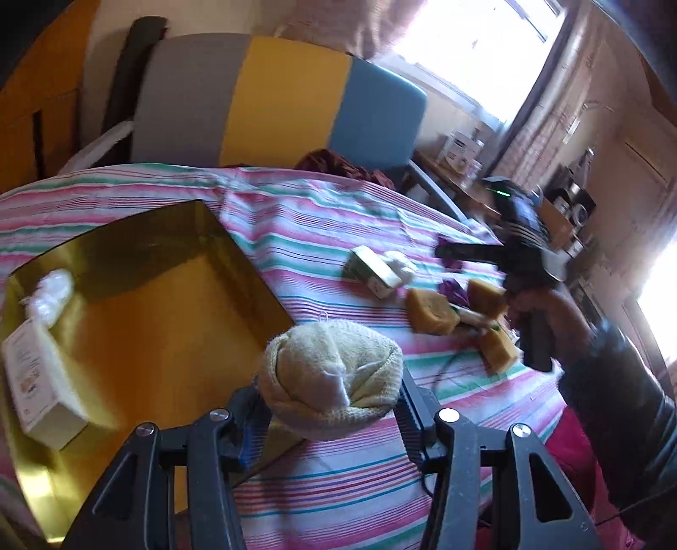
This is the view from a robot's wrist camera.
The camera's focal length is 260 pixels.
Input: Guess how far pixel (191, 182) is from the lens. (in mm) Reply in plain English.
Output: Looks like 368 mm.
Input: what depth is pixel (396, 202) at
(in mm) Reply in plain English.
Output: 571 mm or so.
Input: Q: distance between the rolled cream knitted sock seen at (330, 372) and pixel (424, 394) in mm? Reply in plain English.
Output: My estimate is 39 mm.
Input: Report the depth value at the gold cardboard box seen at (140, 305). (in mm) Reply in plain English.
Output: It's about 212 mm away.
